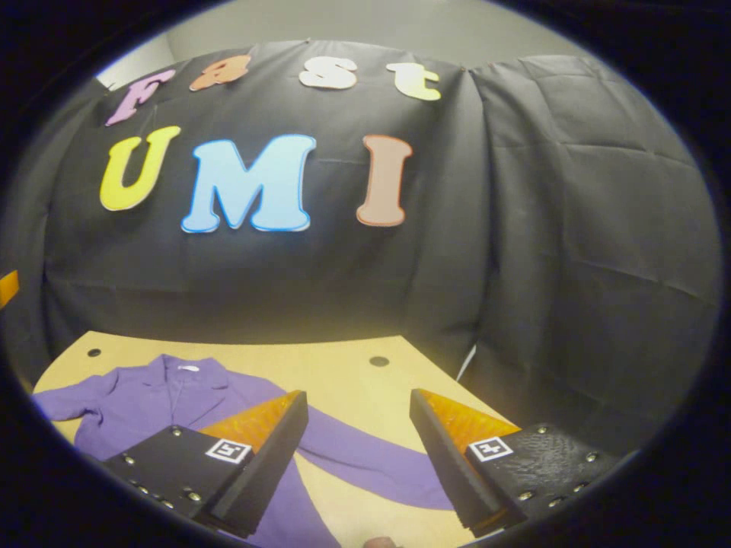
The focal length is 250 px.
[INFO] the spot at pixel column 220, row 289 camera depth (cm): 58
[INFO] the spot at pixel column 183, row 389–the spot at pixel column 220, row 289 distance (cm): 32
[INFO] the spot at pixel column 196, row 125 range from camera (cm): 47
